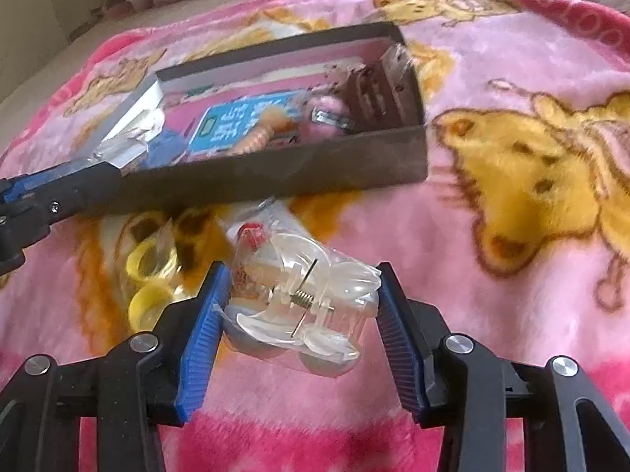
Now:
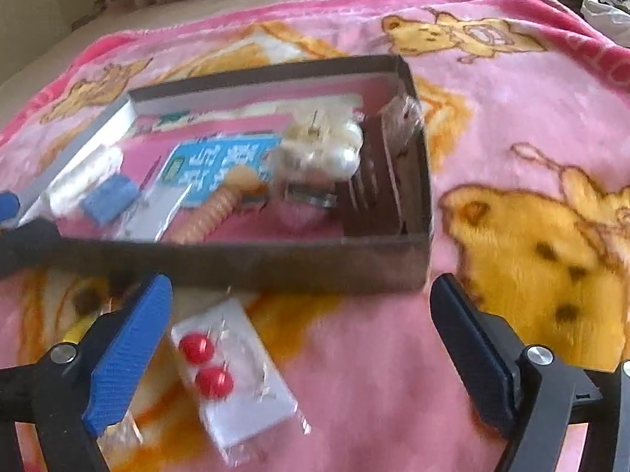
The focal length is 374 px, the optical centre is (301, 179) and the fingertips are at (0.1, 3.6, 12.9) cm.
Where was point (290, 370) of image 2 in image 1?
[330, 245]
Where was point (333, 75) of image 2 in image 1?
[336, 43]
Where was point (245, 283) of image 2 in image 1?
[285, 192]
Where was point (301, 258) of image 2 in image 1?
[331, 154]
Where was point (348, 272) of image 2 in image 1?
[367, 164]
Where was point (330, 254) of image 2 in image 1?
[351, 146]
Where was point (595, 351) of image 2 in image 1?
[571, 206]
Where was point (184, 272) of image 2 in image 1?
[235, 185]
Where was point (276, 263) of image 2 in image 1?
[309, 164]
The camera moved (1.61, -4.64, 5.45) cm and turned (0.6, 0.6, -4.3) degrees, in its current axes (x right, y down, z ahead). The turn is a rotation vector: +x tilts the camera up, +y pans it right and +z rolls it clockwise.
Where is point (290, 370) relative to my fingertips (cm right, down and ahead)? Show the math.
Match in image 1: (330, 245)
Lens distortion: too large to triangulate
Depth ≈ 15.5 cm
Right of the camera ≈ -0.5 cm
Down from the camera ≈ 8.8 cm
From the fingertips = (right, down, depth) - fingertips = (-0.5, 8.8, 15.5) - (0.1, 3.6, 12.9) = (-0.6, 5.2, 2.6) cm
Between the fingers? no
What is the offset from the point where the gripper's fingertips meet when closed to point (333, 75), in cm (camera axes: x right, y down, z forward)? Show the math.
Match in image 1: (336, 43)
Lens distortion: too large to triangulate
Depth ≈ 34.1 cm
Right of the camera ≈ 3.1 cm
Down from the camera ≈ -9.8 cm
From the fingertips = (right, down, depth) - fingertips = (3.1, -9.8, 34.1) - (0.1, 3.6, 12.9) = (3.0, -13.4, 21.2) cm
Between the fingers? no
